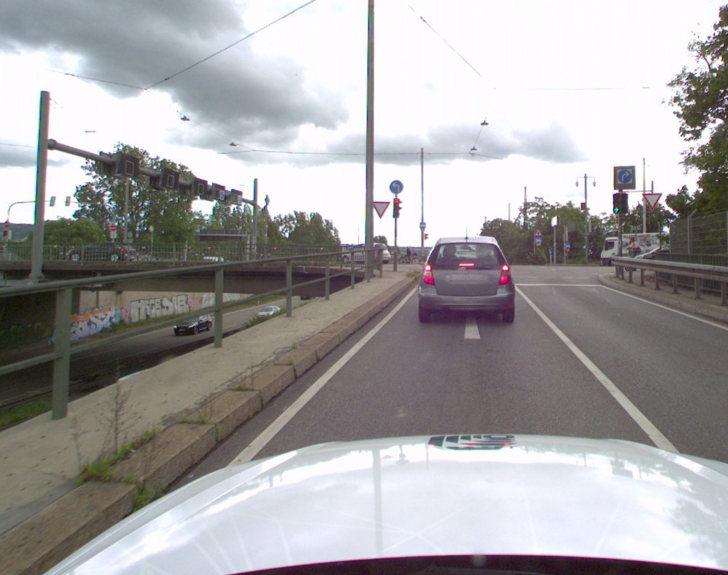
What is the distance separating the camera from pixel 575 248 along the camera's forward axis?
192 feet

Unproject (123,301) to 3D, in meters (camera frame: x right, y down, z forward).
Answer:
(-23.73, 1.14, 60.22)

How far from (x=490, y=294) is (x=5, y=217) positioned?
6133cm

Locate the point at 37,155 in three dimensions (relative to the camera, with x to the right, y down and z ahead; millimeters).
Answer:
(-14224, -5988, 26440)

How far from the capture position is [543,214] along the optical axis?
75.3m

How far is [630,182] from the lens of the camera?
20.2 m

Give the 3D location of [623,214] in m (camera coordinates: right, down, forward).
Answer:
(28.38, -7.67, 53.10)

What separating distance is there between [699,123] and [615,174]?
415 centimetres

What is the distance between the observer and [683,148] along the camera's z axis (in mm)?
23258

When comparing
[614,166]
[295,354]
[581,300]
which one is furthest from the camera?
[614,166]

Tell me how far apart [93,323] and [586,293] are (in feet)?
170

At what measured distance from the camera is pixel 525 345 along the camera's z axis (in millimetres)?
7256

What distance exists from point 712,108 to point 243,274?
70.1ft

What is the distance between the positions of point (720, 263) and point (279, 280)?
64.8 feet

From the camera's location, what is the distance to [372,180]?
18.9 m

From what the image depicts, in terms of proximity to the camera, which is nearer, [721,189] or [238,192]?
[721,189]

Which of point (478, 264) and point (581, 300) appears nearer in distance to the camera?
point (478, 264)

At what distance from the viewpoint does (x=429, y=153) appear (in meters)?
51.0

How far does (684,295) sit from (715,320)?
304 centimetres

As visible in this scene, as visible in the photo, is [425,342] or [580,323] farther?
[580,323]

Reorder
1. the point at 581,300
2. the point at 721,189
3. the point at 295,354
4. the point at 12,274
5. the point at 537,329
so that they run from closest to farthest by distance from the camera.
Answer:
the point at 295,354, the point at 537,329, the point at 581,300, the point at 721,189, the point at 12,274

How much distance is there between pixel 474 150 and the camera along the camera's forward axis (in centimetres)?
3860

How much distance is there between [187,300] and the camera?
243ft
